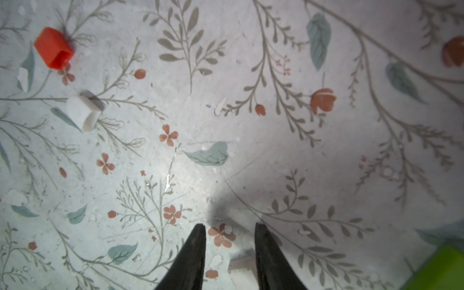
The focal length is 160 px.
**If the end effector wanted to touch the pale scrap located at (x=241, y=265), how should it shift along each of its own axes (cm)? Leave out the unit. Positive means right and down and forward.**
[0.6, 2.5, -0.2]

